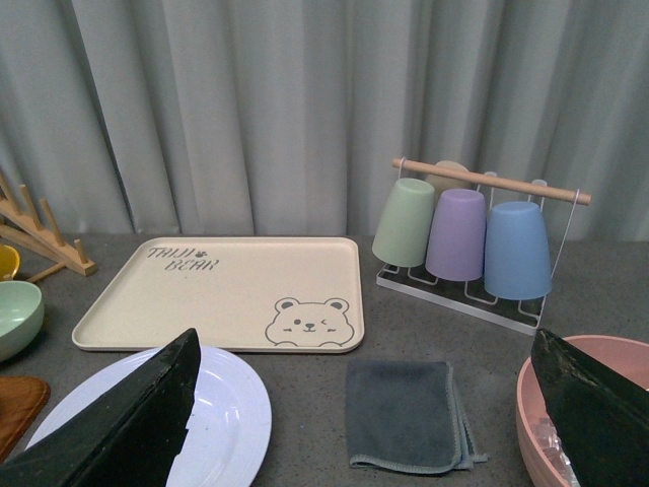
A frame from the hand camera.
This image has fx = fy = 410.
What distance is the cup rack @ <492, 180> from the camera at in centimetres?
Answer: 52.7 centimetres.
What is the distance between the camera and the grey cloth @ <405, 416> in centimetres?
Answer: 41.0 centimetres.
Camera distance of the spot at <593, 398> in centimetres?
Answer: 8.0 centimetres.
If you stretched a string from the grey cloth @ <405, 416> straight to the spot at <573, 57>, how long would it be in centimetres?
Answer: 59.3 centimetres.
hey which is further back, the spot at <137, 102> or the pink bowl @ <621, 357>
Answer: The spot at <137, 102>.
